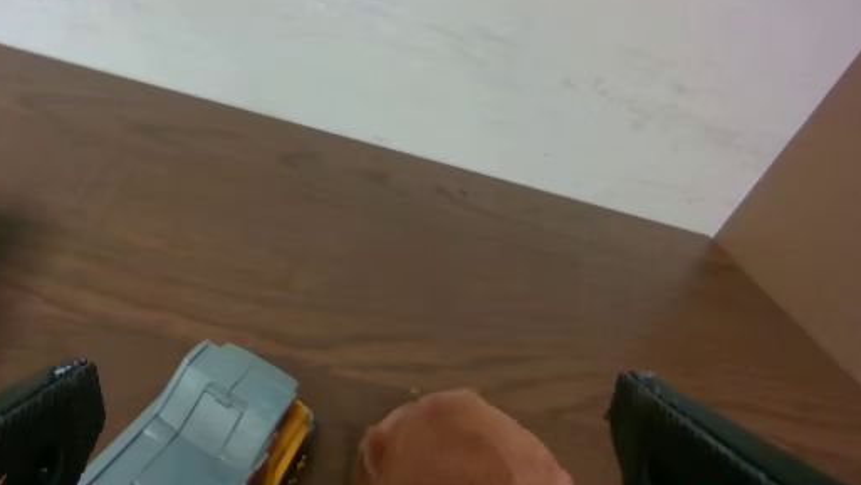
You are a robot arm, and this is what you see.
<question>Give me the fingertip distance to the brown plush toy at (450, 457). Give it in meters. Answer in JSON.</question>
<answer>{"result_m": 0.133}</answer>
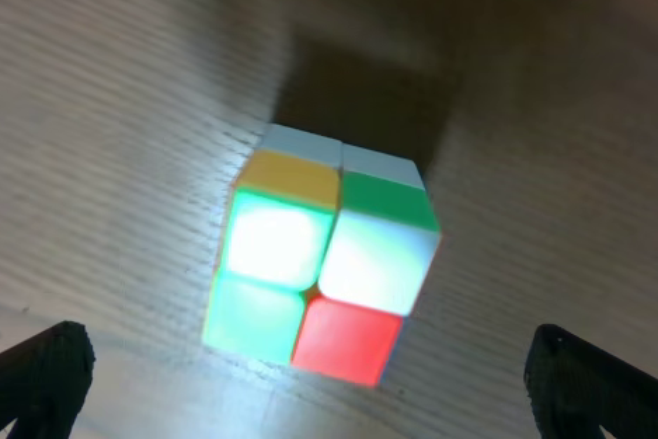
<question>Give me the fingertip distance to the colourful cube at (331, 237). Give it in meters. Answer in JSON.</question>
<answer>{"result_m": 0.026}</answer>
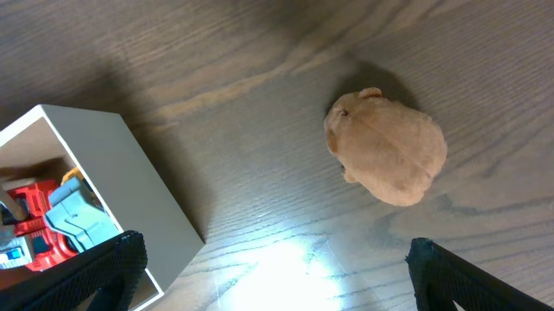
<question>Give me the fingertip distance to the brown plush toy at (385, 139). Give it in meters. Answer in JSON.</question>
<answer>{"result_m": 0.164}</answer>
